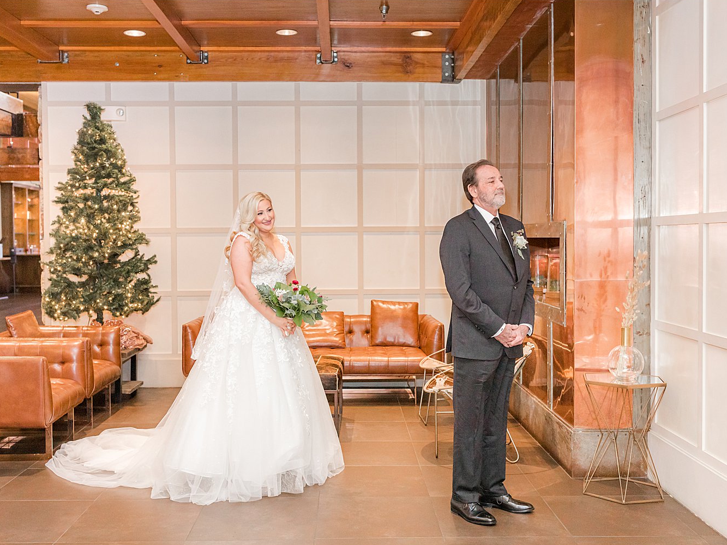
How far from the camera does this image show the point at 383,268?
7846mm

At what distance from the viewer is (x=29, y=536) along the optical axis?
11.9 ft

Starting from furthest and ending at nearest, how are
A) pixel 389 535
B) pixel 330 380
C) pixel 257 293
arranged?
1. pixel 330 380
2. pixel 257 293
3. pixel 389 535

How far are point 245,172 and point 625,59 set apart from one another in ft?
14.9

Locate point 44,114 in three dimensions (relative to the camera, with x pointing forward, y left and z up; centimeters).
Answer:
(764, 372, 185)

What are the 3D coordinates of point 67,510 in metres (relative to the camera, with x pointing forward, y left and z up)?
(3.99, 1.80, -1.45)

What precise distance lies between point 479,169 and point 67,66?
225 inches

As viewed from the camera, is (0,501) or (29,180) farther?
(29,180)

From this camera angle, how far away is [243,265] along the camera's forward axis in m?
4.57

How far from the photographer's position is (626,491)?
14.1 feet

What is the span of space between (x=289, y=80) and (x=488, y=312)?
4.83 metres

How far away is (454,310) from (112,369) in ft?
12.8

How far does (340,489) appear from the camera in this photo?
4376 mm

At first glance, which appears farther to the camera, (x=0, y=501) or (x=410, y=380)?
(x=410, y=380)

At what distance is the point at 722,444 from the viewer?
12.2 ft

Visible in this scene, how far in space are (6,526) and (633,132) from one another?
15.4ft

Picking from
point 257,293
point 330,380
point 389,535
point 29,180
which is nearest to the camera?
point 389,535

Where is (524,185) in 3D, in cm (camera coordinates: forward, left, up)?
(619, -151, 82)

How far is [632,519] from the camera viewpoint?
3.86 metres

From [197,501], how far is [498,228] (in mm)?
2526

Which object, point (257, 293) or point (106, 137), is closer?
point (257, 293)

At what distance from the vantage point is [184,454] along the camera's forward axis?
13.9ft

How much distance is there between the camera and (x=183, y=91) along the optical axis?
767 centimetres
